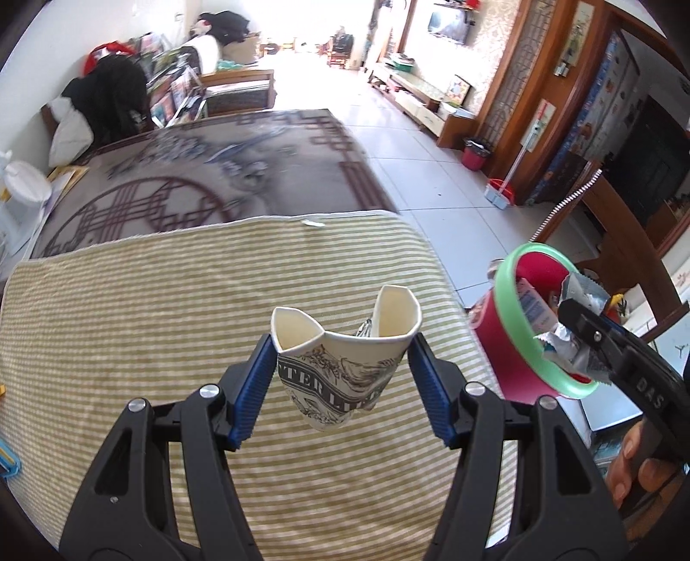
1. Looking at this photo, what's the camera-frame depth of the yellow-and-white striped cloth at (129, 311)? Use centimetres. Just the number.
23.4
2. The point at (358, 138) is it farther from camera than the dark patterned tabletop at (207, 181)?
yes
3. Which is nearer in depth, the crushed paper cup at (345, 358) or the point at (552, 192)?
crushed paper cup at (345, 358)
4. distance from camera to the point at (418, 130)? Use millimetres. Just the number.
2391
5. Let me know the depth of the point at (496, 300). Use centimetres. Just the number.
29.1
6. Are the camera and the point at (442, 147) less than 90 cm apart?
no
